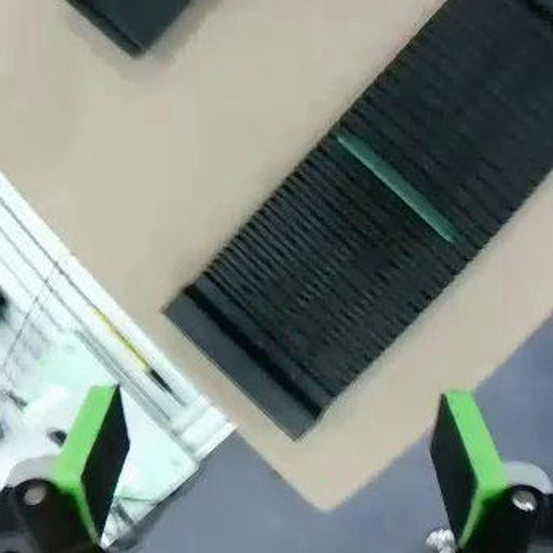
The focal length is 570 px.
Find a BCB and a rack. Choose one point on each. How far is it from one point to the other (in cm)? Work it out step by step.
BCB: at (393, 187), depth ≈ 51.0 cm
Rack: at (465, 130), depth ≈ 49.7 cm
Offset in the image plane ≈ 8.5 cm
Depth offset = 51.0 - 49.7 = 1.3 cm
Distance = sqrt(offset in the image plane^2 + depth offset^2) = sqrt(8.5^2 + 1.3^2) = 8.6 cm
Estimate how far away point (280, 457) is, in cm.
55.6
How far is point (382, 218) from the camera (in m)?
0.51
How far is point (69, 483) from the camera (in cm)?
9.6
